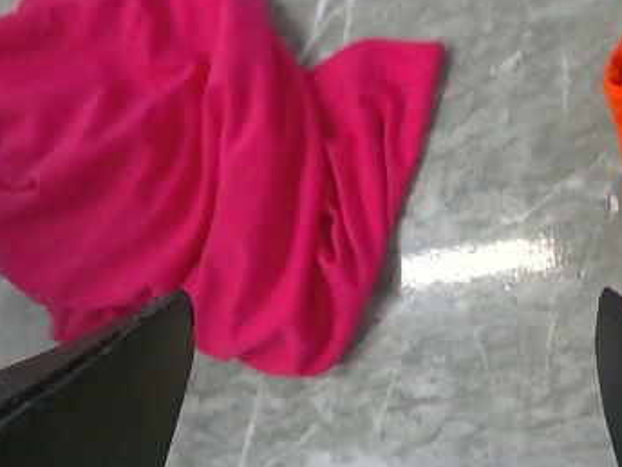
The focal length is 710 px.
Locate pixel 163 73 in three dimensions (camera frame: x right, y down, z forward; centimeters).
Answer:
(-7.8, -8.7, 39.8)

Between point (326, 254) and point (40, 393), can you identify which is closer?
point (40, 393)

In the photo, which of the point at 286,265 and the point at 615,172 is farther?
the point at 286,265

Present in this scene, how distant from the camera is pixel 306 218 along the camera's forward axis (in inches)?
13.83

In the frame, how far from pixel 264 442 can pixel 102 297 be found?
113 millimetres

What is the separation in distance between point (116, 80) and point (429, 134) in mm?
176

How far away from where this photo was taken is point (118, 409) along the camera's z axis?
0.119 m

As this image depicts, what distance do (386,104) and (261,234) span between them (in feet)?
0.287

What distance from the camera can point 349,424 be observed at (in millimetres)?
353

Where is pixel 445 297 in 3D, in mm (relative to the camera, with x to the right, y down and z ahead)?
(64, 30, 331)

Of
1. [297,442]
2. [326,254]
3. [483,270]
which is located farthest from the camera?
[297,442]

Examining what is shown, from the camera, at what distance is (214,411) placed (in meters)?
0.402

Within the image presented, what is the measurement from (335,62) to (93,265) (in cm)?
16.3

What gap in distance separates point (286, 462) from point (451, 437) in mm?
94

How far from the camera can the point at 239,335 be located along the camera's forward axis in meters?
0.352

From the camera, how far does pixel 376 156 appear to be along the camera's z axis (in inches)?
13.70

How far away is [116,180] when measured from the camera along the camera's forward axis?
0.381m

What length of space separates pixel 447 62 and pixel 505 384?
156 millimetres

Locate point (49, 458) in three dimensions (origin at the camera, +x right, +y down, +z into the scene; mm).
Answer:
(-34, 29, 98)

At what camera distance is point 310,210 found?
35.2 centimetres

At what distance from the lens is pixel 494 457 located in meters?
0.310

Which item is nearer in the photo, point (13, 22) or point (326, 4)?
point (326, 4)

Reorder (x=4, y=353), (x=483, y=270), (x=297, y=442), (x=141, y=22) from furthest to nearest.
(x=4, y=353), (x=141, y=22), (x=297, y=442), (x=483, y=270)
